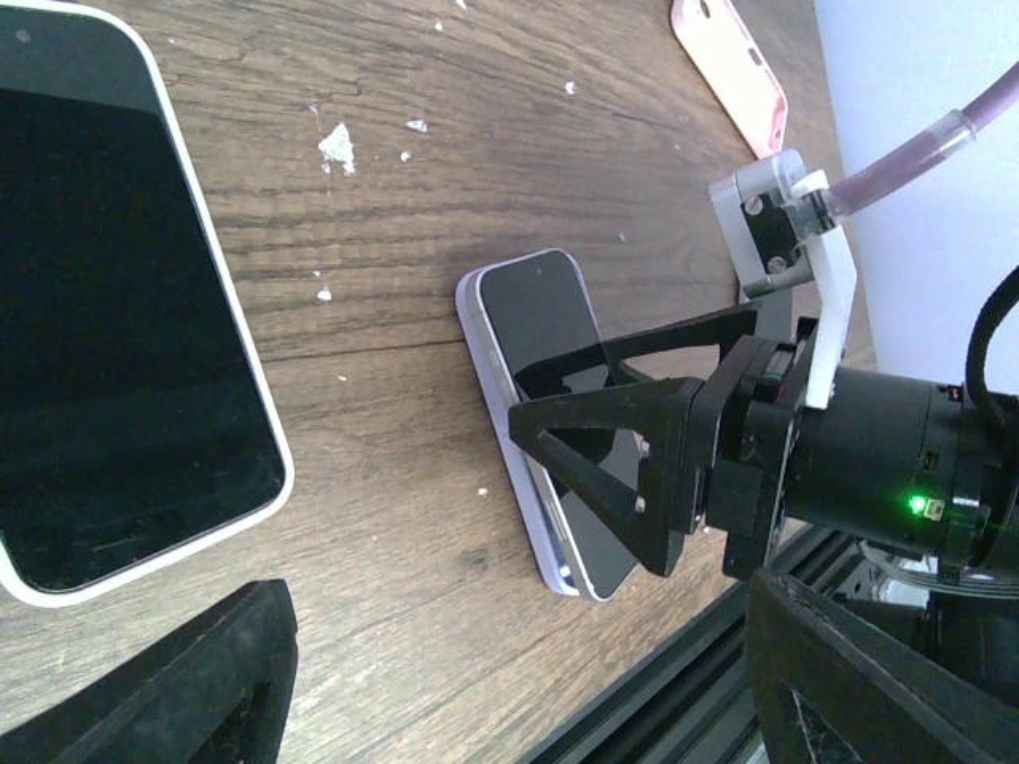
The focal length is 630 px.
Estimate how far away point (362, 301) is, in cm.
23.3
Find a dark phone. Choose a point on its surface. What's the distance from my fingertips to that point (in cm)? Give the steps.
Where the fingertips would meet: pixel (519, 614), depth ≈ 9.5 cm
Dark phone: pixel (139, 441), depth ≈ 16.7 cm
Forward = object depth − fingertip depth = 16.7 − 9.5 = 7.2 cm
Right of the fingertips ≈ -10.2 cm
Down from the fingertips ≈ -2.0 cm
Total distance = √(forward² + right² + down²) = √(7.2² + (-10.2)² + (-2.0)²) = 12.6 cm
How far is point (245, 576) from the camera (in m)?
0.19
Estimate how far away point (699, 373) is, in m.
0.41
